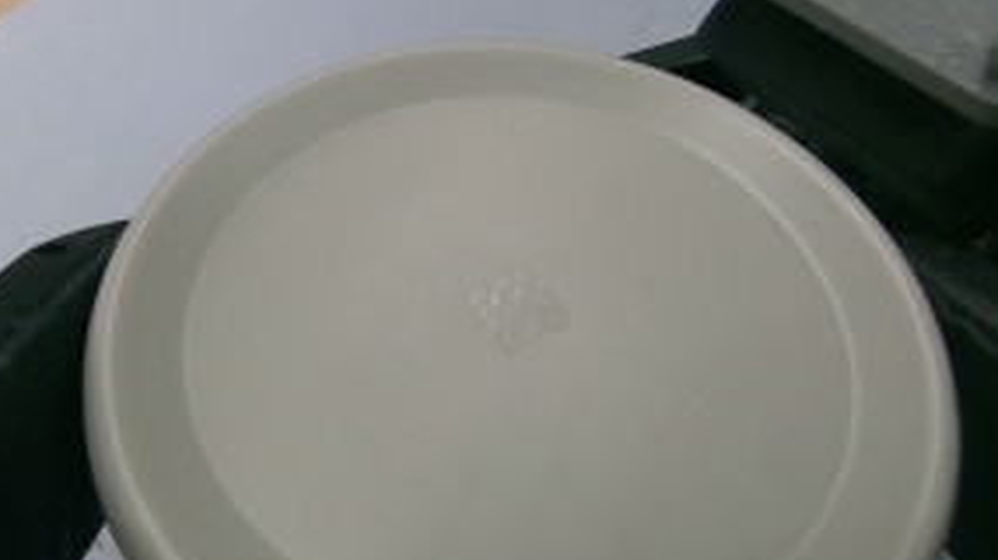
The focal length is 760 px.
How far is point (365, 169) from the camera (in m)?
0.086
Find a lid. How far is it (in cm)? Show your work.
Position in the image: (523, 421)
Endpoints: (88, 392), (950, 404)
Apparent span = √((950 - 88)² + (404 - 392)²) = 862 px
True span ≈ 8.1 cm
Distance from the camera = focal length × true span / apparent span = 760 × 8.1 / 862 = 7.1 cm
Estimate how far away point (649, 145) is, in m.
0.088
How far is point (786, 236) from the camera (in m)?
0.082
